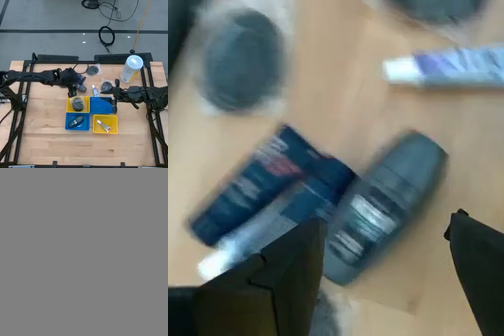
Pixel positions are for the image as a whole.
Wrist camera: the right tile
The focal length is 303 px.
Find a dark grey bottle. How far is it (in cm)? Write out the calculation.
Position in the image: (387, 200)
Opposite edges: (324, 275), (433, 141)
Size in the image = √((433 - 324)² + (275 - 141)²) = 173 px
True size ≈ 10.9 cm
Distance = focal length × true size / size in the image = 303 × 10.9 / 173 = 19.1 cm
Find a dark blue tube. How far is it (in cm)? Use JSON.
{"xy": [266, 191], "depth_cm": 21.8}
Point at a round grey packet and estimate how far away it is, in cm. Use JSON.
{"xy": [244, 58], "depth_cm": 25.6}
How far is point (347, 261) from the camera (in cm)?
18.9
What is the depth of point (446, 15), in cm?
24.0
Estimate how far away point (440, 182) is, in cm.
21.4
